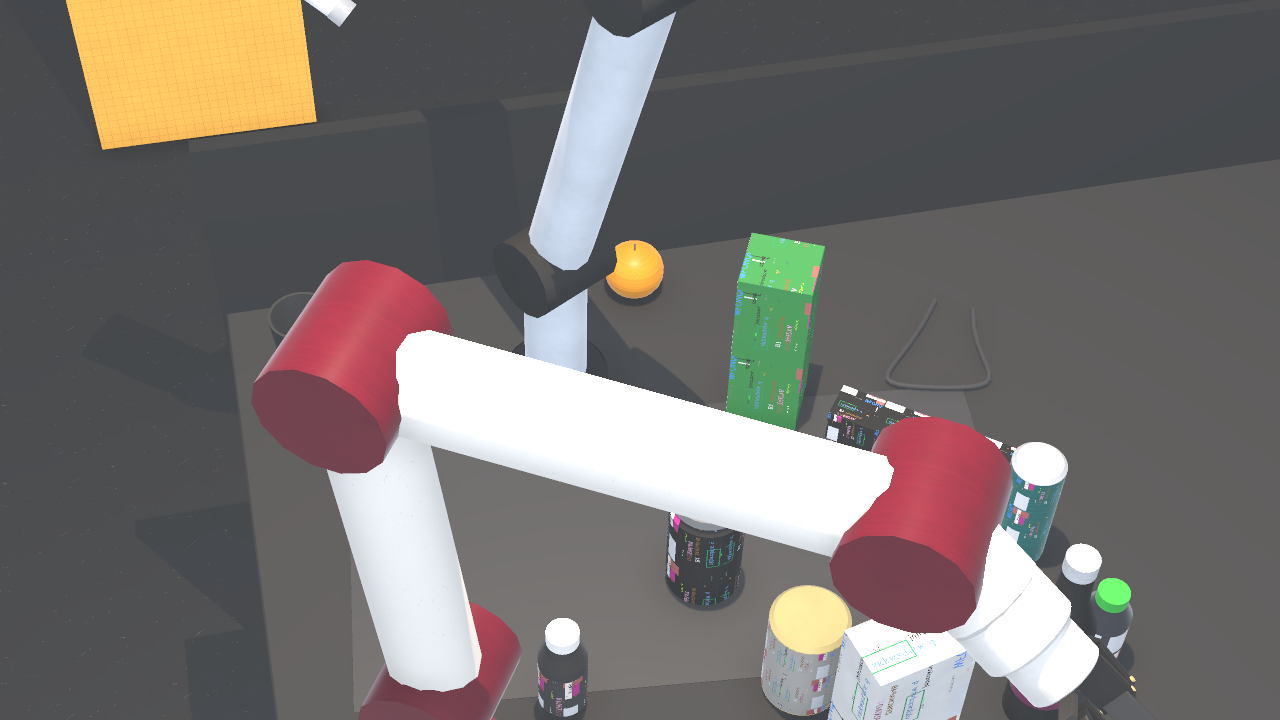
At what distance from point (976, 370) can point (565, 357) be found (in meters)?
0.454

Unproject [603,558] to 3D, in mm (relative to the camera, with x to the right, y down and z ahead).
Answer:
(-36, 195, 1864)

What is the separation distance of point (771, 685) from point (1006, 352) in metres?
0.527

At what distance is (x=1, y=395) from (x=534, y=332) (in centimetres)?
152.8

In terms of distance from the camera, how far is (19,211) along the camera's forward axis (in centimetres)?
339.9

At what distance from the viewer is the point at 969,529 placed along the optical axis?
4.051 ft

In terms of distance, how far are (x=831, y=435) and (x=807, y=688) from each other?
0.290 meters

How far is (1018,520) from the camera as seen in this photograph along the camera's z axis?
1819 millimetres

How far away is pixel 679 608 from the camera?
1827 mm

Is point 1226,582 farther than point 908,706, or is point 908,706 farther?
point 1226,582

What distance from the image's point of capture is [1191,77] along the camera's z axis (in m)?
2.297

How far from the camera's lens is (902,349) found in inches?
80.84

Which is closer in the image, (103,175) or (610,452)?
(610,452)

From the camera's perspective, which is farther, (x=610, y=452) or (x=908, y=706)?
(x=908, y=706)

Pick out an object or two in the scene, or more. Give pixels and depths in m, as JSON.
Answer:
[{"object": "box", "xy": [773, 329], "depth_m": 1.871}, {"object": "can", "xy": [803, 649], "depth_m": 1.670}]

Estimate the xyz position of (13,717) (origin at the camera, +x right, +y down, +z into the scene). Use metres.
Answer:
(-0.893, 0.510, 2.707)

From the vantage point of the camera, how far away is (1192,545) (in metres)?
1.894

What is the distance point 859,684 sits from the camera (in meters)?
1.621
